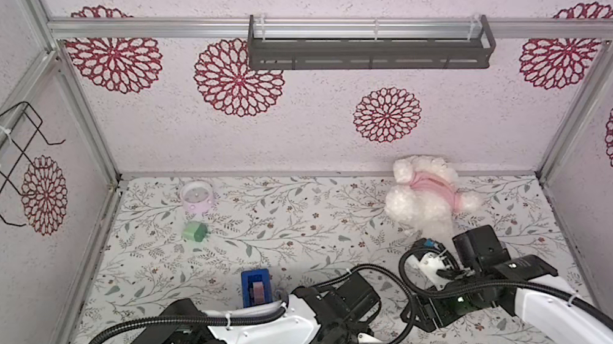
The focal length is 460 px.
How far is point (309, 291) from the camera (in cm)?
70.1
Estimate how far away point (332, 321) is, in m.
0.645
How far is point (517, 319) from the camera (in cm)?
60.4
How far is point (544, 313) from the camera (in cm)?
55.8
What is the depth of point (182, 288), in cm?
102.1
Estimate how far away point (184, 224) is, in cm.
112.9
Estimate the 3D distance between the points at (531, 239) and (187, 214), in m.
0.849
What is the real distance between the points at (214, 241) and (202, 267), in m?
0.076
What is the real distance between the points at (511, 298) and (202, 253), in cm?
70.7
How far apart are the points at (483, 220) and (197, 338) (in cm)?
85.5
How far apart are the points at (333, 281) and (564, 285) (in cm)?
32.8
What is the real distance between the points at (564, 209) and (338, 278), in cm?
81.7
